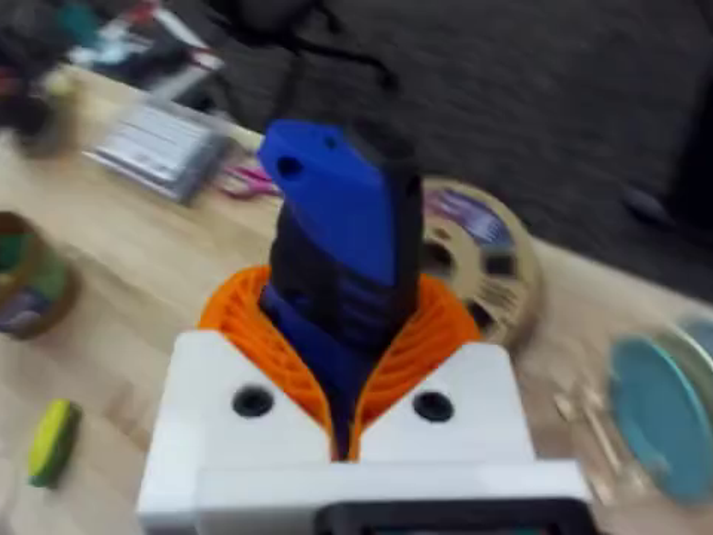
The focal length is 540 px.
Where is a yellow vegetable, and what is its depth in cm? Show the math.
Pixel: (52, 443)
Endpoints: (34, 437), (73, 451)
Apparent span = √((73 − 34)² + (451 − 437)²) = 41 px
Real span ≈ 4.3 cm
Depth = focal length × real span ÷ apparent span = 540 × 4.3 ÷ 41 = 56.6 cm
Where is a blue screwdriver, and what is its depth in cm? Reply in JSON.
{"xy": [334, 208], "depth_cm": 16.4}
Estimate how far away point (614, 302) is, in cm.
55.0
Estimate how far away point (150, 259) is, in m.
0.732
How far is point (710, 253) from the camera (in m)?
1.445
